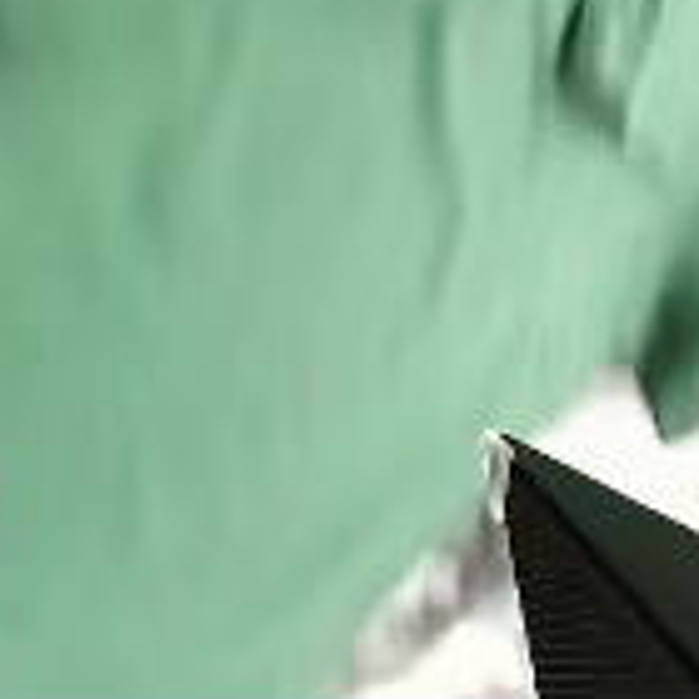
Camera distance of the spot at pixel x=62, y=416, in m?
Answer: 0.306 metres
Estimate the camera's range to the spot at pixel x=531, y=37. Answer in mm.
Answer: 426 millimetres
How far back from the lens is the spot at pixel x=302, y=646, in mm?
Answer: 456 millimetres
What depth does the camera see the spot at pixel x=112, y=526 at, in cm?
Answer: 33.9 centimetres
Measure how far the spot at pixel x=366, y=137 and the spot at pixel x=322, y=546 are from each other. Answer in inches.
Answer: 6.1 inches
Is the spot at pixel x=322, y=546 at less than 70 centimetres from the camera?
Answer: Yes
